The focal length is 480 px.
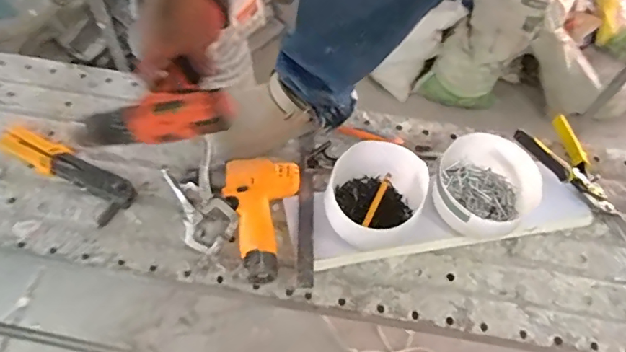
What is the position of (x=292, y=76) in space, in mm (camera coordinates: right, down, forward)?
(-32, -156, 756)

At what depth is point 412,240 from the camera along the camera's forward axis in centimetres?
75.2

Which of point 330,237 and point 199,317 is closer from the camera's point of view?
point 330,237

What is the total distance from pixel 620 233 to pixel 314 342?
1.318m

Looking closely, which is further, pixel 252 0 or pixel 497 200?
pixel 252 0

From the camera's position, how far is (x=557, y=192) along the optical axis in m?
0.806

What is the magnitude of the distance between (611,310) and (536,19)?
1.778 meters

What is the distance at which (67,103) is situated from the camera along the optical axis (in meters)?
0.901

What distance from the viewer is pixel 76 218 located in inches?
30.36

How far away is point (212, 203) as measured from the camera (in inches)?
29.74

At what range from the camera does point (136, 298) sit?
2.008m

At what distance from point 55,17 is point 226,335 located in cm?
147.2

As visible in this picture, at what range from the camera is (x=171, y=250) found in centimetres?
74.5

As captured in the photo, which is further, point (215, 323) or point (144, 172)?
point (215, 323)

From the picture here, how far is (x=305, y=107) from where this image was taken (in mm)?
806

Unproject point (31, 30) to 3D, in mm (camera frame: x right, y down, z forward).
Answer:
(-1111, -573, 1911)

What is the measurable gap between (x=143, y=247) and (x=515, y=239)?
591 mm

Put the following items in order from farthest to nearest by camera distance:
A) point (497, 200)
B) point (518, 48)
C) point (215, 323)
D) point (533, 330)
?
1. point (518, 48)
2. point (215, 323)
3. point (497, 200)
4. point (533, 330)

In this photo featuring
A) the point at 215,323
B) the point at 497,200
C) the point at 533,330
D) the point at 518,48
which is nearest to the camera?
the point at 533,330

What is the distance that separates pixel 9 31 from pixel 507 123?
7.374ft

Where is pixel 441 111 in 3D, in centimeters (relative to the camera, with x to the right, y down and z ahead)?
(67.5, -33.9, 254.2)

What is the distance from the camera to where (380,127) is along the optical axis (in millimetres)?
899

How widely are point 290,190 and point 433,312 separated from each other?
284 millimetres
